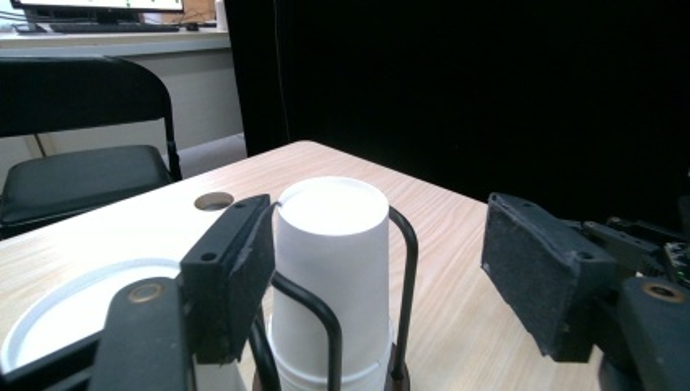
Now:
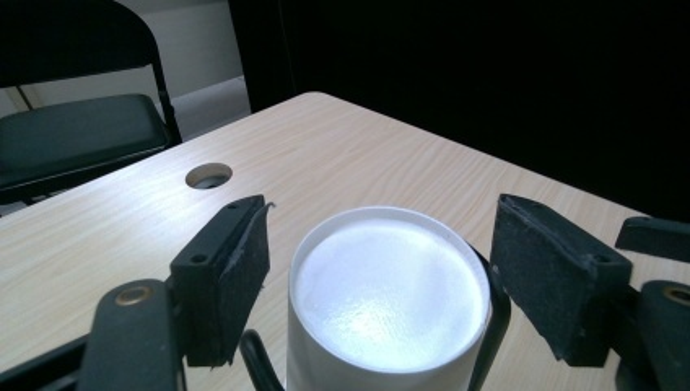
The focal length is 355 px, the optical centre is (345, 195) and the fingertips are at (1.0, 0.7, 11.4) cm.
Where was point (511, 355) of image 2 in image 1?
[453, 329]
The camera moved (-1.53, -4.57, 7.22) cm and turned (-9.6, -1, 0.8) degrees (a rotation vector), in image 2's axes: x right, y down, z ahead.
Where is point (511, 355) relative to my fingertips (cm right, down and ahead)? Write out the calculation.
In image 1: (453, 329)
Lens distortion: small
Corrected for the turn = (453, 329) rotated by (9.6, 1, -0.8) degrees = (456, 264)
Parallax in y = 264 - 355 = -91 px
Pixels from centre = 264 - 195 = 69 px
Depth = (focal length * move down - pixels from centre * move ahead) / parallax = (355 * (-4.57) - 69 * 7.22) / (-91) = (-1622.35 - 498.18) / (-91) = -2120.53 / (-91) = 23.3 cm
Right of the camera = (x - centre x) * depth / focal length = (511 - 345) * 23.3 / 355 = 10.9 cm
Down from the camera = (y - centre y) * depth / focal length = (355 - 195) * 23.3 / 355 = 10.5 cm
From the fingertips = (right, down, depth) - fingertips = (10.9, 10.5, 23.3) - (1.0, 0.7, 11.4) = (9.9, 9.8, 11.9) cm
Would closing now pinch that exact spot? no
